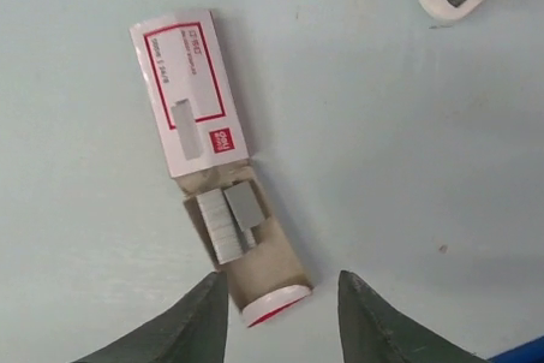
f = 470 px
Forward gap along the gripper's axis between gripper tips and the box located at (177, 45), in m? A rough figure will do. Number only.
0.11
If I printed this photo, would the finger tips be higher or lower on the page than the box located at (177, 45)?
lower
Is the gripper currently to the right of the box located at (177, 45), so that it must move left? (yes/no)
yes
